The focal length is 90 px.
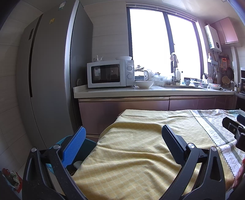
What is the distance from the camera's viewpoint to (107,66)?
81.6 cm

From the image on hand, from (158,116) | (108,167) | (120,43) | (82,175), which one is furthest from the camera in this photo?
(120,43)

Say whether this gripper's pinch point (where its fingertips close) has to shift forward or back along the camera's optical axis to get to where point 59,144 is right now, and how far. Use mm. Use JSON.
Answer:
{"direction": "back", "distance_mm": 66}

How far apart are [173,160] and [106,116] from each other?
1.974 ft

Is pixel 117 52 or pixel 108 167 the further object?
pixel 117 52

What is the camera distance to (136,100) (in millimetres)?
678

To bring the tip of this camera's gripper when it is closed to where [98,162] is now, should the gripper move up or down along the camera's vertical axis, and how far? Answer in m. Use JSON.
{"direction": "down", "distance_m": 0.106}

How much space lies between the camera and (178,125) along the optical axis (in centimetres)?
31.5

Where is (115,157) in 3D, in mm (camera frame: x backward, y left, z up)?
(-191, 18, -135)

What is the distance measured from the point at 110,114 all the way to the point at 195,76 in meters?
1.608

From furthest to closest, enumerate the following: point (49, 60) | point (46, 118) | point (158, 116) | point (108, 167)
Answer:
point (46, 118)
point (49, 60)
point (158, 116)
point (108, 167)

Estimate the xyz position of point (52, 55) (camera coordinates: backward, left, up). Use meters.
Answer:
(-0.513, 0.549, 0.343)

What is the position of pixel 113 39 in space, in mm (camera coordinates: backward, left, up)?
(-1086, 136, 805)

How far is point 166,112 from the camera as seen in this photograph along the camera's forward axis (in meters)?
0.448

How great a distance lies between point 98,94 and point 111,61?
1.101 feet

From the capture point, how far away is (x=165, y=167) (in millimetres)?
146

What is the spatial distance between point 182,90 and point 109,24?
1.257 m

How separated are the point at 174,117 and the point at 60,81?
2.429ft

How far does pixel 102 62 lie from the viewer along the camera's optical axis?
80.9 cm

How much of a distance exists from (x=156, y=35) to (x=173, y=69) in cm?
60.0

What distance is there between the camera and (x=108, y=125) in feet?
2.393

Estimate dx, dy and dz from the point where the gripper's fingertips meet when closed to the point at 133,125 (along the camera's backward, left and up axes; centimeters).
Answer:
(-20.2, -3.5, -5.7)

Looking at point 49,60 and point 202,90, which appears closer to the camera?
point 49,60

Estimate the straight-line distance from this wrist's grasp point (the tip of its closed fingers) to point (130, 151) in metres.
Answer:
0.126

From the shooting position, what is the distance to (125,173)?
5.77 inches

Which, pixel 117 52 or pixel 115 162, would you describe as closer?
pixel 115 162

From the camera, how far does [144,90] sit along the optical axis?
70.2cm
